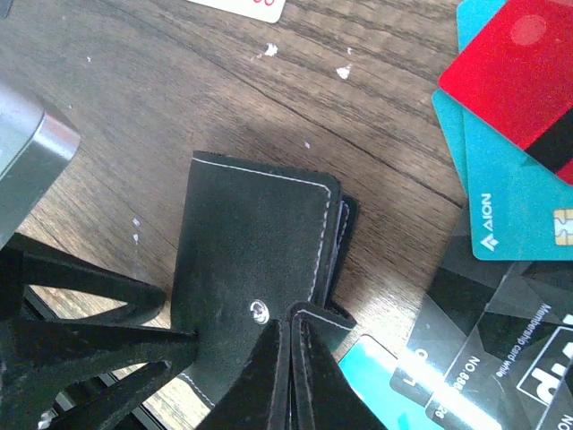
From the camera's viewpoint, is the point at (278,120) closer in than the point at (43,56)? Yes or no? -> Yes.
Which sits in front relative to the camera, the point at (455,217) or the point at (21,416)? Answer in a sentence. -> In the comparison between the point at (455,217) and the point at (21,416), the closer to the camera is the point at (21,416).
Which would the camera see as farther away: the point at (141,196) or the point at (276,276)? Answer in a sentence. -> Depth comparison of the point at (141,196) and the point at (276,276): the farther is the point at (141,196).
